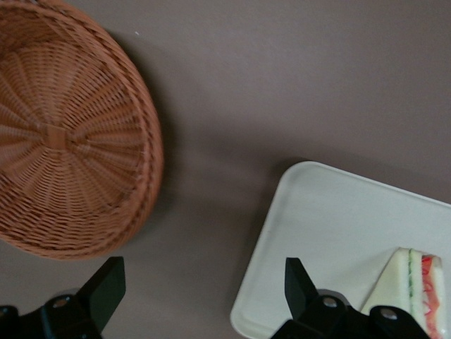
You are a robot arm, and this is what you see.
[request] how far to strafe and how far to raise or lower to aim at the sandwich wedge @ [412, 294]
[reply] right by 21.4 centimetres and down by 10.0 centimetres
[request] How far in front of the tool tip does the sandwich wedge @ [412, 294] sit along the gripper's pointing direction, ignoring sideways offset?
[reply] 11.6 centimetres
